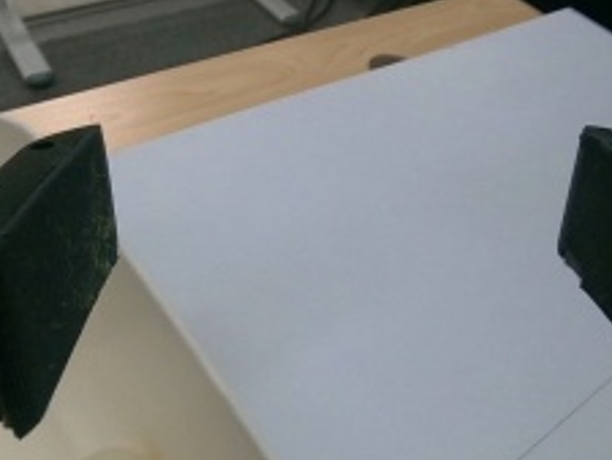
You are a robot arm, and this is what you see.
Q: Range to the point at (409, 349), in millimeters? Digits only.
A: 331
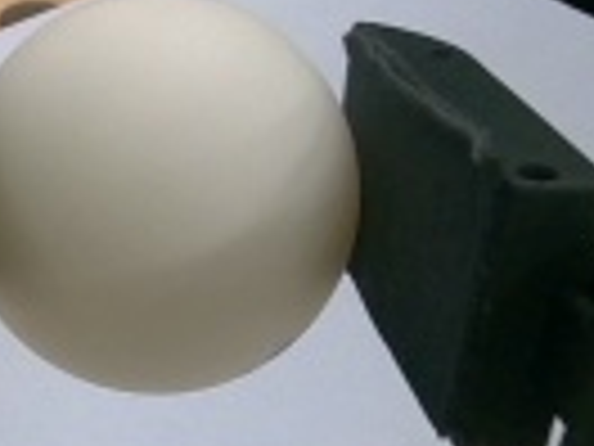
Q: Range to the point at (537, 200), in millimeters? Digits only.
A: 85
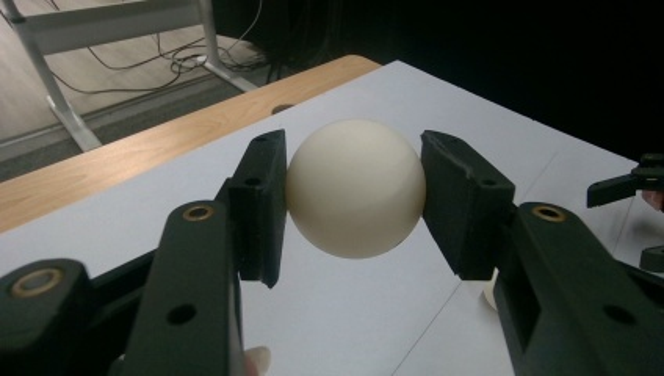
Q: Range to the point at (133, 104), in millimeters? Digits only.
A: 1721
